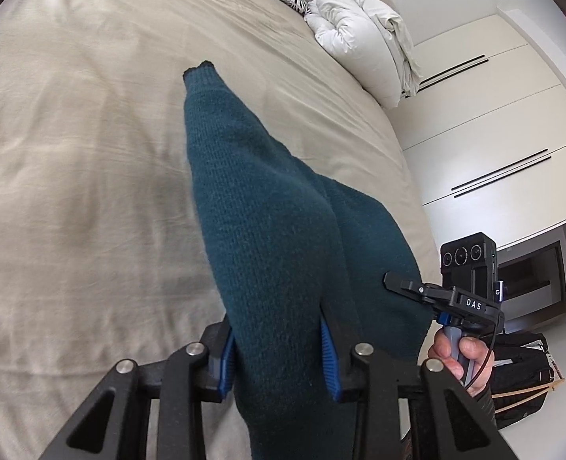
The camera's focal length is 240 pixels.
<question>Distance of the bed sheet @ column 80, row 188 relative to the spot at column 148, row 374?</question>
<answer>0.135 m</answer>
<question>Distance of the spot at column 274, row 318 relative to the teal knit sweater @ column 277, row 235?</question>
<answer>0.039 m</answer>
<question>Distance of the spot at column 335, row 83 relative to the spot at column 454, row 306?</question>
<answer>0.718 m</answer>
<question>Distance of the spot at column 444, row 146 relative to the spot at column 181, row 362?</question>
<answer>2.053 m</answer>
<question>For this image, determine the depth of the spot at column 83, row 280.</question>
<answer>0.109 m</answer>
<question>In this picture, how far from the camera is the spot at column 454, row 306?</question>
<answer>0.180 m</answer>
